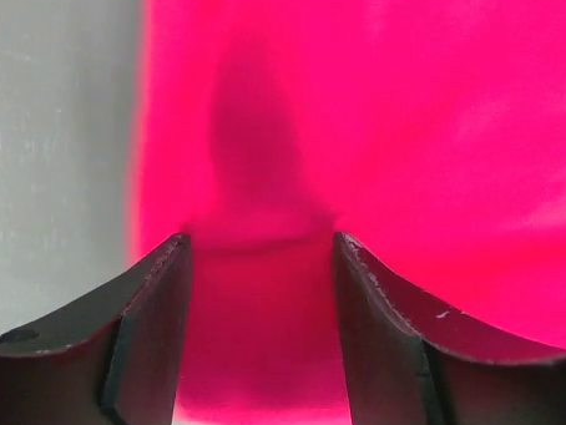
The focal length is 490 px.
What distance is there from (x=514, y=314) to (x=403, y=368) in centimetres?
10.8

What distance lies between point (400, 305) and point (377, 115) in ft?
0.237

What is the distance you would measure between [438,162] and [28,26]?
0.430 ft

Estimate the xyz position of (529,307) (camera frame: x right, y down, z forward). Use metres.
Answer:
(0.082, 0.031, 0.167)

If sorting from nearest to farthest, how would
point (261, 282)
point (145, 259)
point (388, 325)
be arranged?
point (388, 325) < point (145, 259) < point (261, 282)

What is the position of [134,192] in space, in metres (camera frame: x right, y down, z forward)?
(-0.049, -0.007, 0.158)

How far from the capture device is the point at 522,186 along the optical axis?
0.513ft

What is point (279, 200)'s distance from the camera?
0.151 m

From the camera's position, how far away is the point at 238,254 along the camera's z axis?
0.518ft

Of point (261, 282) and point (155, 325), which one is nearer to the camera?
point (155, 325)

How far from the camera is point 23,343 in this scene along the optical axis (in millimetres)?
67

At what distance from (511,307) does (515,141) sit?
0.055 metres

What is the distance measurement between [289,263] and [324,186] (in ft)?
0.093

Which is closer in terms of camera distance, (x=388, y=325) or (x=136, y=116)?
(x=388, y=325)

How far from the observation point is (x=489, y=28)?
0.143 m

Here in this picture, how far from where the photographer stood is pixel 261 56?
0.138m

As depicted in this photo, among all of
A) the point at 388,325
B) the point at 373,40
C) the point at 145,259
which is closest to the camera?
the point at 388,325

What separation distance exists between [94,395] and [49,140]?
106 millimetres

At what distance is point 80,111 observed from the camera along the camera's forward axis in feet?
0.486

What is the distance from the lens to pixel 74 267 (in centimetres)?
16.3

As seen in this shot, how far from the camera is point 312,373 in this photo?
16.9cm

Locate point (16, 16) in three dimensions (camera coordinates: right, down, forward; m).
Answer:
(-0.079, -0.058, 0.137)
